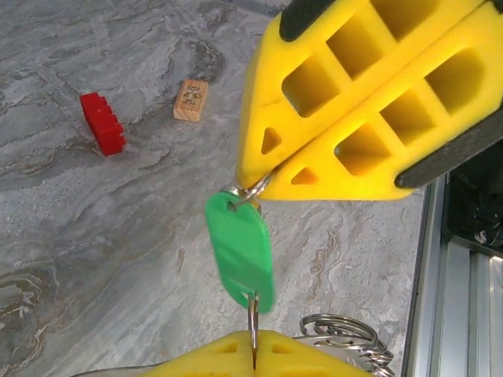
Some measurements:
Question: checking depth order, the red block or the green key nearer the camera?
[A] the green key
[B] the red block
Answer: [A] the green key

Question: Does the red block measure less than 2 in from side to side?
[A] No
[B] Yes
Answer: [B] Yes

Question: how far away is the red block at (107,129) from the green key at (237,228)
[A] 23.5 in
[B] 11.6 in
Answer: [B] 11.6 in

